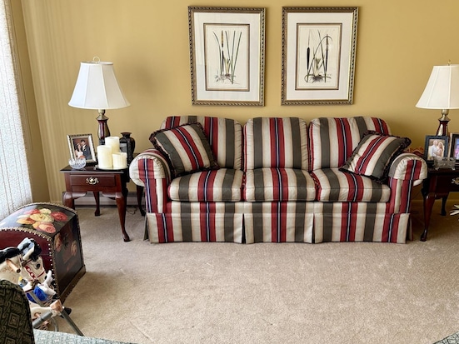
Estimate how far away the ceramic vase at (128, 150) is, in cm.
434.8
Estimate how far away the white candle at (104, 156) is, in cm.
408.6
